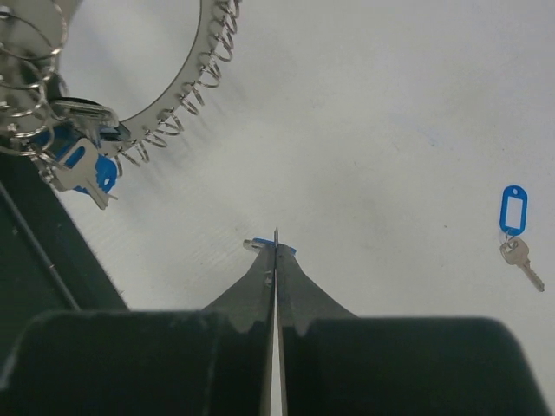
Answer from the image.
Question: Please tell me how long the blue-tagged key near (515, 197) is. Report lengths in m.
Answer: 0.05

